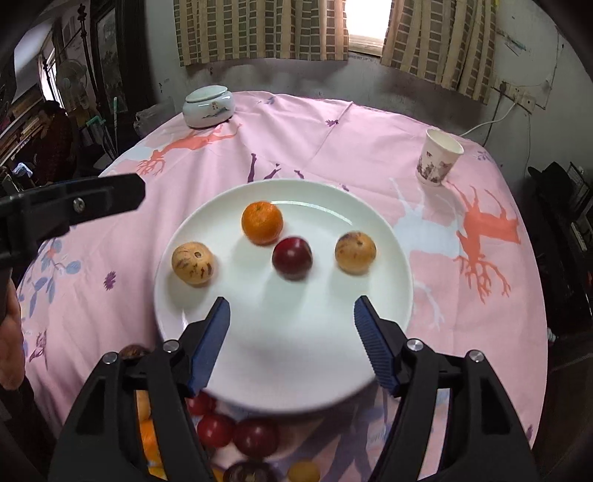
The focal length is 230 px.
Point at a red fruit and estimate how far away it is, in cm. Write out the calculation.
Position in the image: (291, 256)
Opposite edges: (278, 242), (307, 272)
Size in pixels = √((307 - 278)² + (272 - 242)²) = 42 px
Real size ≈ 3.9 cm
Depth = focal length × real size / size in pixels = 230 × 3.9 / 42 = 21.4 cm
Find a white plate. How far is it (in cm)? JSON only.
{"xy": [293, 353], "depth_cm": 18.6}
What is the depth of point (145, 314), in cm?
20.7
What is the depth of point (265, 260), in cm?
24.4
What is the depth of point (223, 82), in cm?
101.0
